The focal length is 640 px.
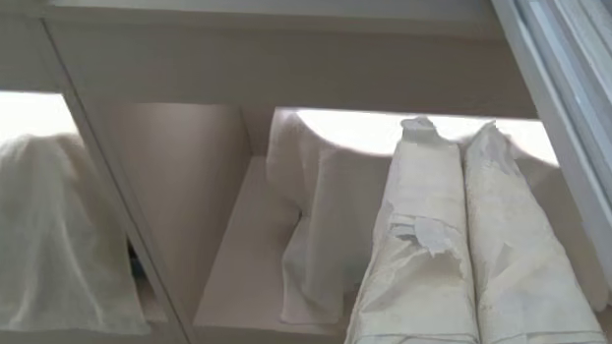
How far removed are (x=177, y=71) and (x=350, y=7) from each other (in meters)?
0.170

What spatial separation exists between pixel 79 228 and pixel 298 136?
0.323 meters

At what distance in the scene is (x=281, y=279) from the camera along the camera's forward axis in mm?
950

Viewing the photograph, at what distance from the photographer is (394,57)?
1.744 feet

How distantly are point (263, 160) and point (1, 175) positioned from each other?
15.48 inches

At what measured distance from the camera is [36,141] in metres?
0.886

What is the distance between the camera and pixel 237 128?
1064mm

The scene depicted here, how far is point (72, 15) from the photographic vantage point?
1.855ft

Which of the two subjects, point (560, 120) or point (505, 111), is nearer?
point (560, 120)

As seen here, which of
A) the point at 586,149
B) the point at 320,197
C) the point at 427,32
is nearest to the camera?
the point at 586,149

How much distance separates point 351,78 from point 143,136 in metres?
0.297

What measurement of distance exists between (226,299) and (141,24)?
488mm

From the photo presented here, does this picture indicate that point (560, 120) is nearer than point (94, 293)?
Yes

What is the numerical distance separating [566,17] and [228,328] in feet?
2.243

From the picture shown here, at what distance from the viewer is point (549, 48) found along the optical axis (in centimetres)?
35.7

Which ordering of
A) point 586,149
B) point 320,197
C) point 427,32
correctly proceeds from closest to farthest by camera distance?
point 586,149
point 427,32
point 320,197

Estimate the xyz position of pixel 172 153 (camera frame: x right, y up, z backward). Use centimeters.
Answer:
(-16.2, 2.2, -83.2)

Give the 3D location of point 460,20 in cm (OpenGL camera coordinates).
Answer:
(12.2, 12.0, -49.7)

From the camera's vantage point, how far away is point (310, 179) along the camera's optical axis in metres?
0.863

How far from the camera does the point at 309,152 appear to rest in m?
0.834

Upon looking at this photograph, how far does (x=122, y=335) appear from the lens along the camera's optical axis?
95.7 centimetres

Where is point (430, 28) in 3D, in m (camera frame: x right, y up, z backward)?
(0.099, 0.113, -0.504)

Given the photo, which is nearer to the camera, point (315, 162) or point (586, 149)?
point (586, 149)
